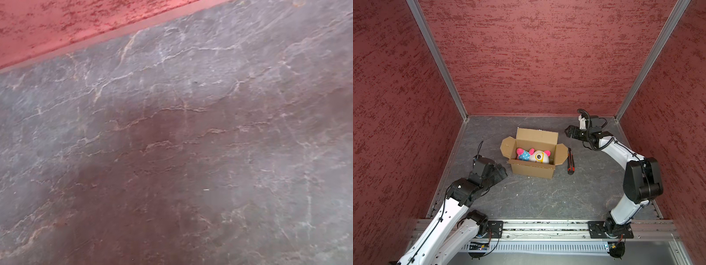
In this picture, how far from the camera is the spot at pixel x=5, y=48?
66.2 centimeters
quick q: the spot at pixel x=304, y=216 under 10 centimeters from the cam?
Nope
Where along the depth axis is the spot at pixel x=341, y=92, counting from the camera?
23.1 centimeters
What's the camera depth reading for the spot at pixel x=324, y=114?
23.6 centimeters
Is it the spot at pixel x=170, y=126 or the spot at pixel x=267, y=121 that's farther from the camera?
The spot at pixel x=170, y=126
